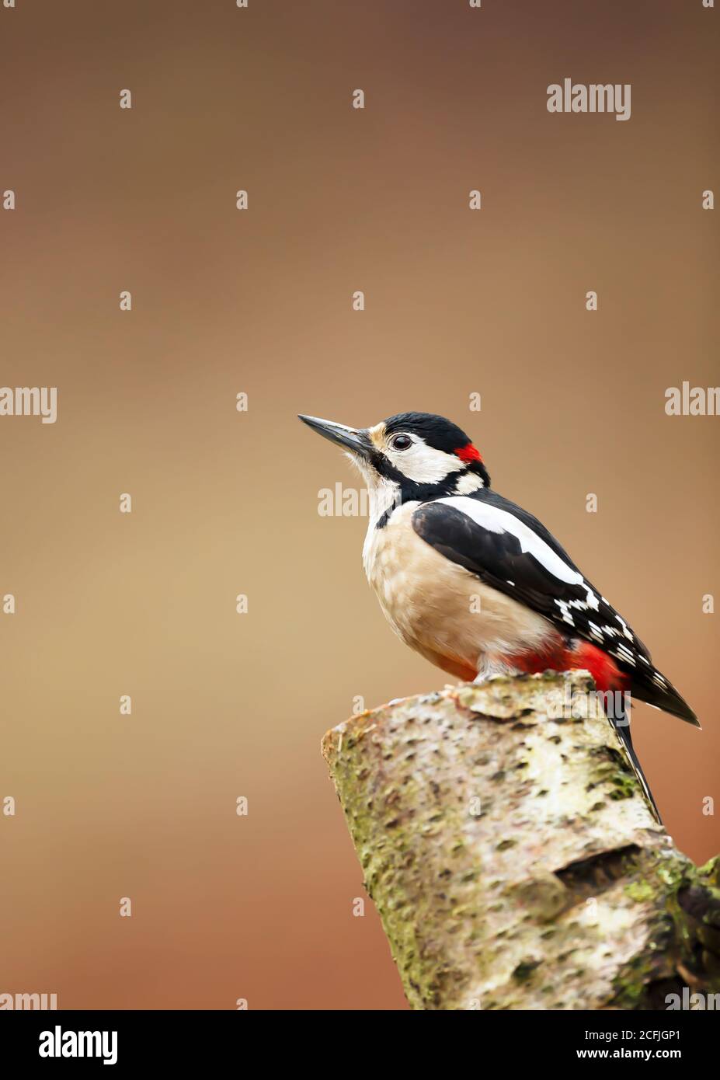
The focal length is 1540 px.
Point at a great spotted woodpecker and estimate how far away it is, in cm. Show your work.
Location: (485, 572)
Endpoints: (300, 416), (656, 808)
Size in pixels = √((656 - 300)² + (808 - 416)²) = 530 px
Real size ≈ 21.0 cm
Depth = focal length · real size / size in pixels = 1540 · 21.0 / 530 = 61.0 cm
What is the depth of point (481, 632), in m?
0.60
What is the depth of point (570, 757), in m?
0.48
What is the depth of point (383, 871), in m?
0.49
